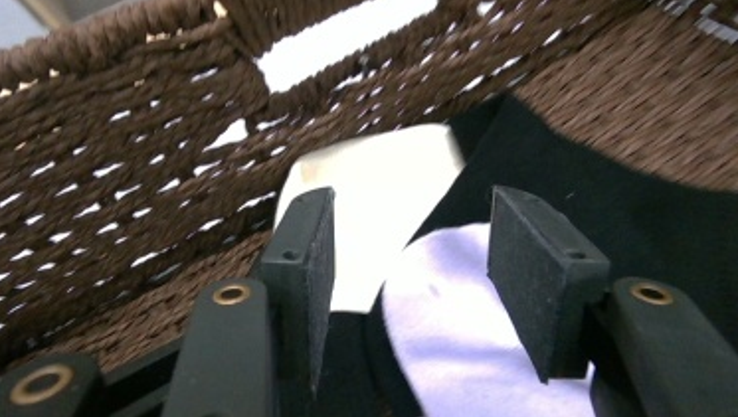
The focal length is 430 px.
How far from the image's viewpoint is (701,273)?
166 millimetres

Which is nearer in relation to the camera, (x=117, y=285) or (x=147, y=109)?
(x=147, y=109)

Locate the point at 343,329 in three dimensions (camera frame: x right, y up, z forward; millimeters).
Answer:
(-10, -47, 167)

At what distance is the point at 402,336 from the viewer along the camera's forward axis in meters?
0.150

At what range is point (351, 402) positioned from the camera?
0.157 metres

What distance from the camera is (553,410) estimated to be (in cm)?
12.5

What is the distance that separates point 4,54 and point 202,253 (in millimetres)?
110

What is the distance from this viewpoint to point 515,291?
92 millimetres

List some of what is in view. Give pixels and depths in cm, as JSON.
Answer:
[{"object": "black cloth", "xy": [644, 206], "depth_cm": 17.4}, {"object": "lilac cloth", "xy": [463, 338], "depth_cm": 14.8}, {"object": "cream cloth", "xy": [374, 198], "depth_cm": 18.3}]

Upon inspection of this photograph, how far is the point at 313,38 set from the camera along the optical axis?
15.0 cm

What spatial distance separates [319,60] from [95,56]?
72 millimetres

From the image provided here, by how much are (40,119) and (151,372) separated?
0.094 meters

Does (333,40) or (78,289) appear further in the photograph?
(78,289)

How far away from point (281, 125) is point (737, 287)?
0.603 ft

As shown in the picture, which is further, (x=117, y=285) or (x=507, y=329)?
(x=117, y=285)

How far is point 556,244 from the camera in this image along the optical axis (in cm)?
7.8

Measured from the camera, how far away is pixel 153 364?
6.7cm

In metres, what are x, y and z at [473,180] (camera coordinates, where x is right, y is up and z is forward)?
(0.039, 0.010, 0.160)
